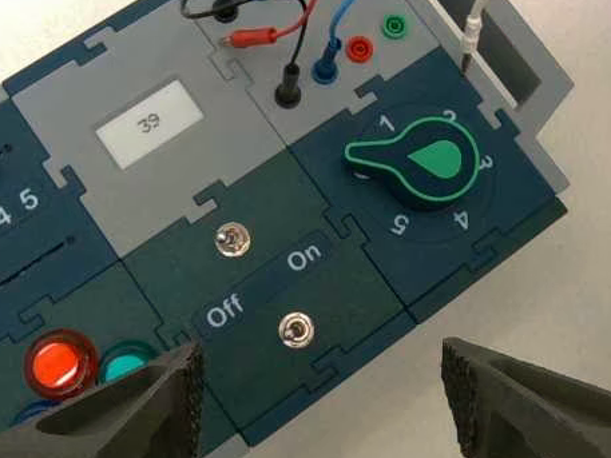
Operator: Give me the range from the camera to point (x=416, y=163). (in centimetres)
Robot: about 27.9 cm
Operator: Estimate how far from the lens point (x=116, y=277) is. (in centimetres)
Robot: about 27.5 cm
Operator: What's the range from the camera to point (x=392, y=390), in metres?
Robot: about 0.360 m
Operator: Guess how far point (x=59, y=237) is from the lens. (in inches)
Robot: about 10.9 in
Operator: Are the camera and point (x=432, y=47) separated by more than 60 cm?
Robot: no
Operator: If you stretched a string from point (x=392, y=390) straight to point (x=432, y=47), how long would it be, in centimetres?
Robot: about 20.3 cm
